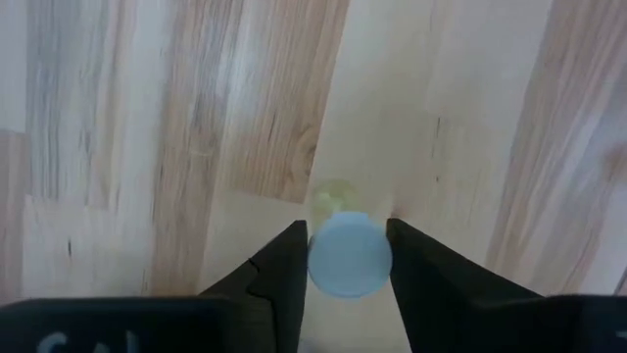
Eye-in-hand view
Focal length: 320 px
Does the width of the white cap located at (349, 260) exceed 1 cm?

Yep.

